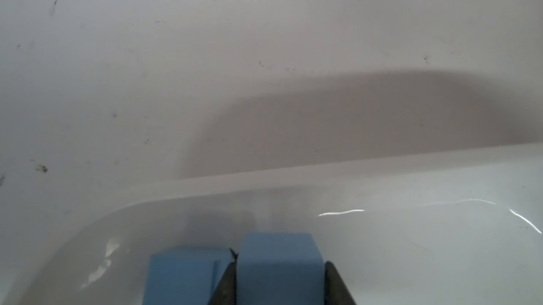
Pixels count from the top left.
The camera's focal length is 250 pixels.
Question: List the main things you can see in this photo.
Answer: There are two blue blocks, a white container, dark gripper fingers and a pale surface with small specks.

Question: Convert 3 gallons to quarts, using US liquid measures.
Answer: 12 quarts

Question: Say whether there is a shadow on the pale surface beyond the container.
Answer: Yes, a shadow falls on the pale surface.

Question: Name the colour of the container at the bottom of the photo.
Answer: White or off-white

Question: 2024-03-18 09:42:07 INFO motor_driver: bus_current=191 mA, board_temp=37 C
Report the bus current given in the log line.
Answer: The bus current is 191 mA.

